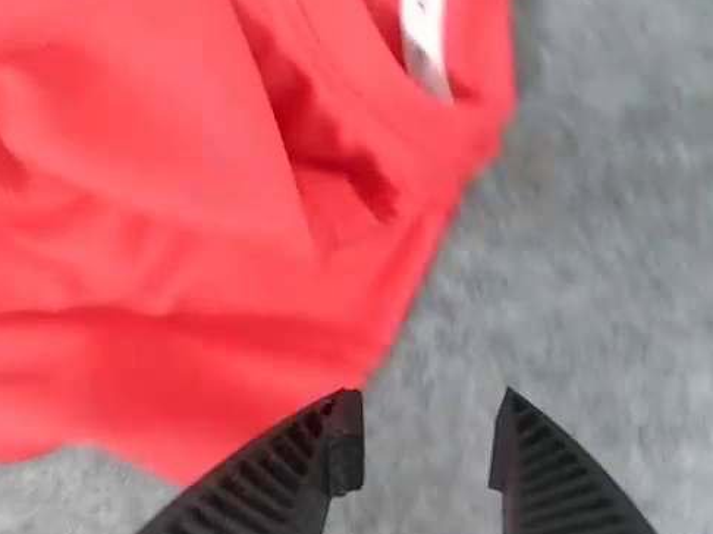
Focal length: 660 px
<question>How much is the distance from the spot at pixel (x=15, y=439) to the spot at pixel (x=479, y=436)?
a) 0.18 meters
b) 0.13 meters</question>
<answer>b) 0.13 meters</answer>
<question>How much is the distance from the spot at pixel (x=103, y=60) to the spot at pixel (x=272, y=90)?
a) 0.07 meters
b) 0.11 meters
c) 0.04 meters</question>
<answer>c) 0.04 meters</answer>
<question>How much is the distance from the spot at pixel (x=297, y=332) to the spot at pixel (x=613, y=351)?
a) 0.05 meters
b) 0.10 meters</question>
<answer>b) 0.10 meters</answer>
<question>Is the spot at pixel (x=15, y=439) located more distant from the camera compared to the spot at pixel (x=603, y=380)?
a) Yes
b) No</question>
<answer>b) No</answer>
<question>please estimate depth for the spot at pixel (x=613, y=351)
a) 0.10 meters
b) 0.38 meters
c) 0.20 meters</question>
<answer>c) 0.20 meters</answer>
